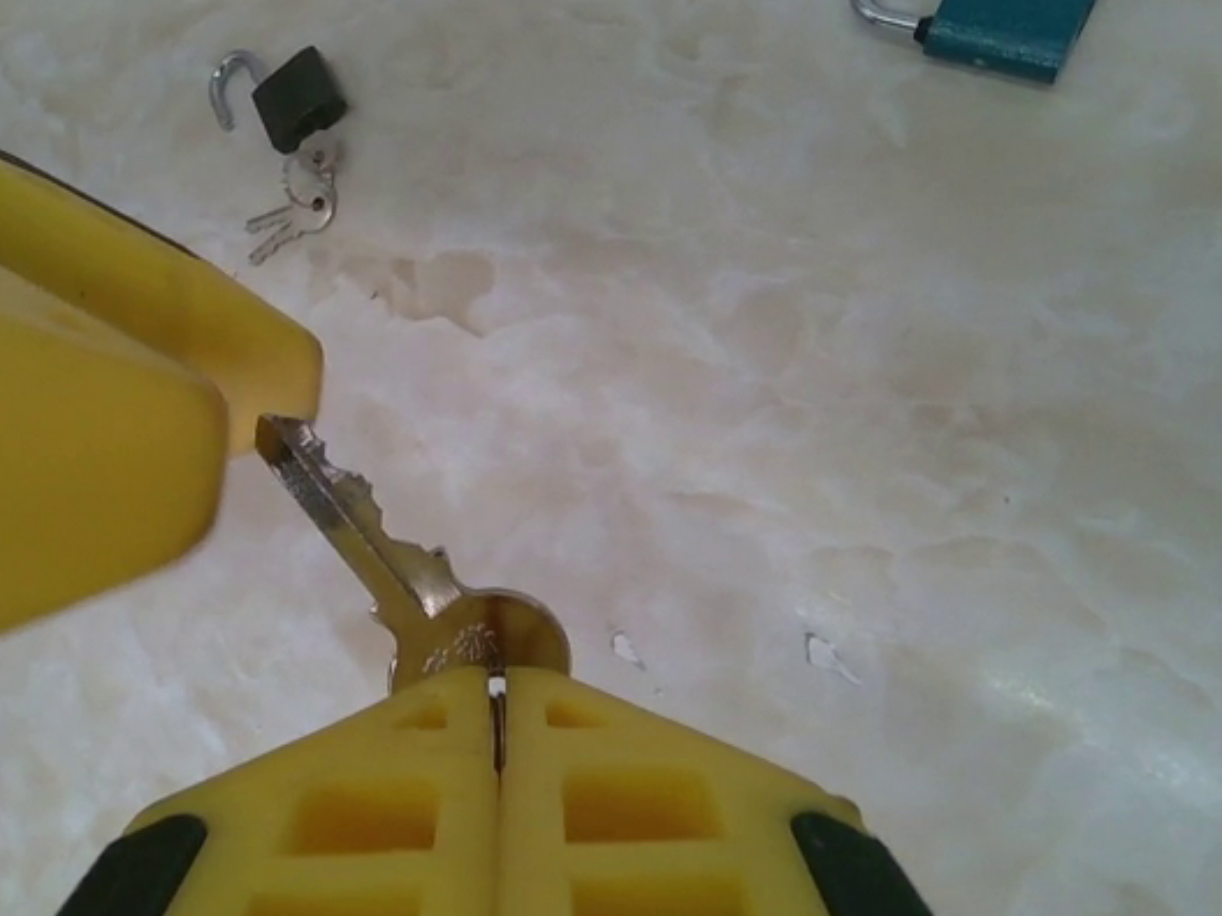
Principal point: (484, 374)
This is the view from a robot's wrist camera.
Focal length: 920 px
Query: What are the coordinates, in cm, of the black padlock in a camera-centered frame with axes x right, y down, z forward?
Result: (-6.7, -10.1, 33.5)
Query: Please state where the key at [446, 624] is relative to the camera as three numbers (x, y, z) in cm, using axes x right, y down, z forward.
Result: (-0.4, 2.6, 9.5)
